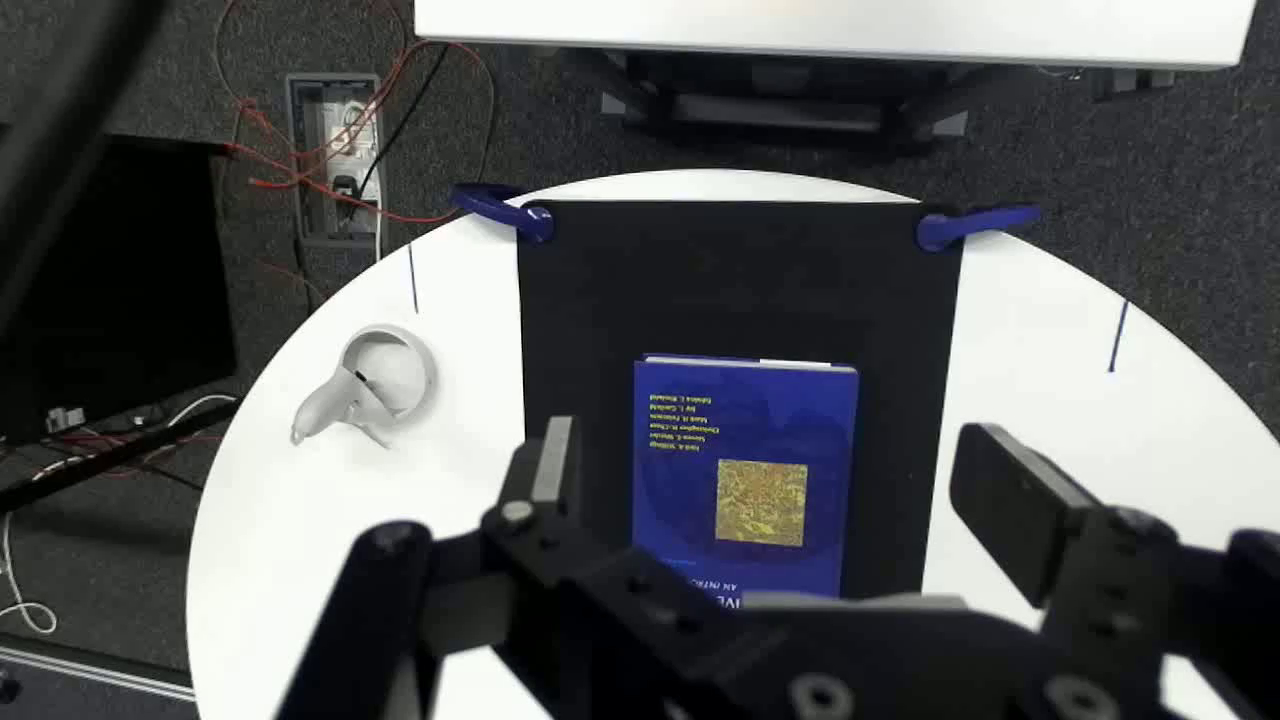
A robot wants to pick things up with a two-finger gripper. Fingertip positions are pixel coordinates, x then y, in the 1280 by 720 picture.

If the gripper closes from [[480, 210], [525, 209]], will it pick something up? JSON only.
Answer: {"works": false, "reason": "too_narrow"}

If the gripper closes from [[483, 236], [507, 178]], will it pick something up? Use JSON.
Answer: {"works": true}

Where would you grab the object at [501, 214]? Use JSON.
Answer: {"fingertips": [[495, 229], [506, 188]]}

